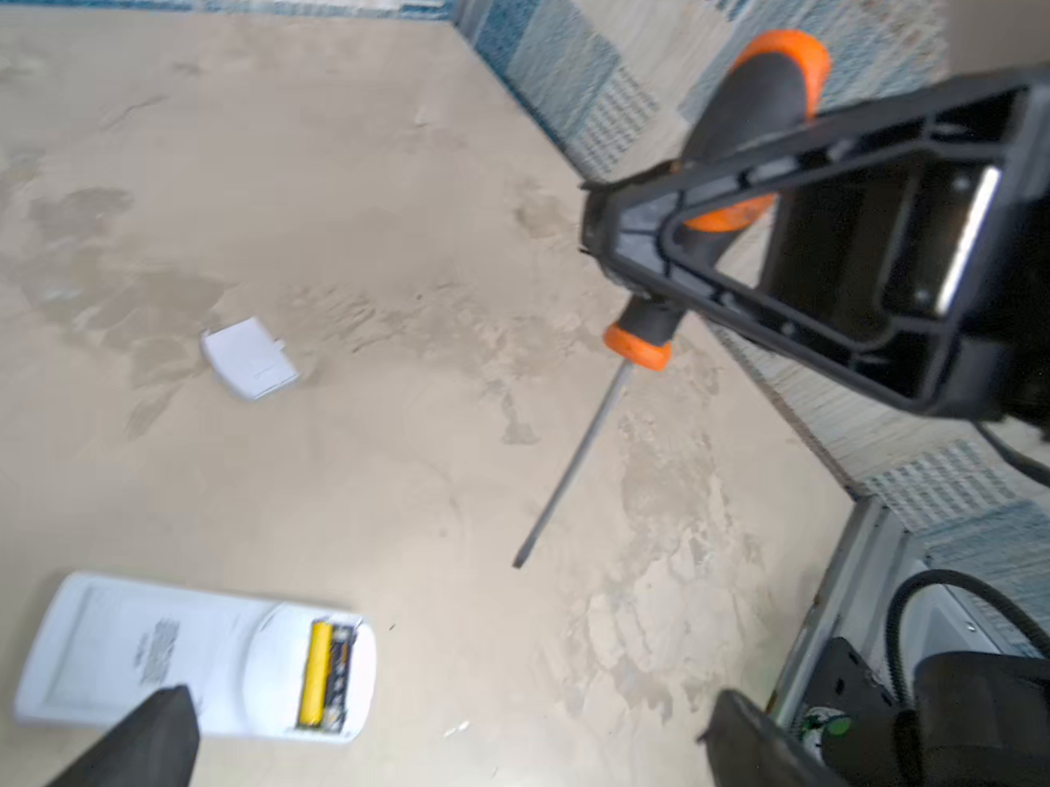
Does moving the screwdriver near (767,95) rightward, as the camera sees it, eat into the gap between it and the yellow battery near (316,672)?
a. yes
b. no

b. no

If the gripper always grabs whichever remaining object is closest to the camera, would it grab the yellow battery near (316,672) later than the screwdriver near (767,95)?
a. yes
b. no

a. yes

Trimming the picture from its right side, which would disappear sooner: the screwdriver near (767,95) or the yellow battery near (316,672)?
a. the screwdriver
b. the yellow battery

a. the screwdriver

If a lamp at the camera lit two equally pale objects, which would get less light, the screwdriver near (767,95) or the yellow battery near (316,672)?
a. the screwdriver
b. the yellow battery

b. the yellow battery

